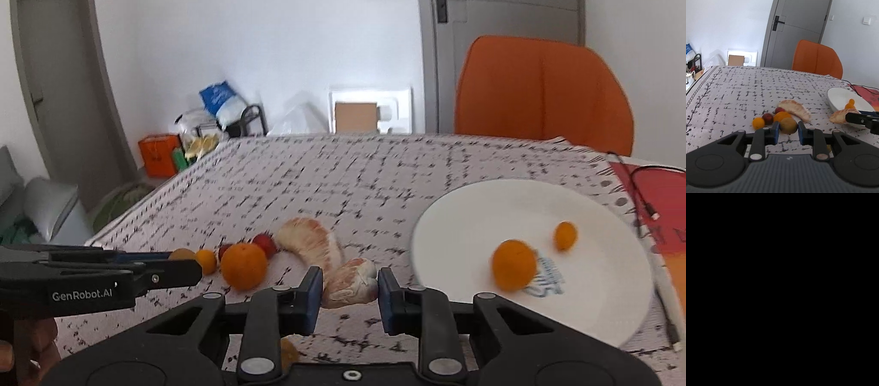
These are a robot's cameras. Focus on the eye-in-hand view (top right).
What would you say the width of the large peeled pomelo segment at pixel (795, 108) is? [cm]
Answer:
3.4 centimeters
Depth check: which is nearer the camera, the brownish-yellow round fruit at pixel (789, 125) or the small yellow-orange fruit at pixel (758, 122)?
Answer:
the brownish-yellow round fruit
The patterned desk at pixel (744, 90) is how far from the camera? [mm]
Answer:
315 millimeters
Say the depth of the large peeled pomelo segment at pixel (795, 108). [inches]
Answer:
11.0 inches
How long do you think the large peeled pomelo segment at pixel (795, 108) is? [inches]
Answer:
3.3 inches
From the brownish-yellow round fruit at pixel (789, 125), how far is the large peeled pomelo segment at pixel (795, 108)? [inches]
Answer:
5.5 inches
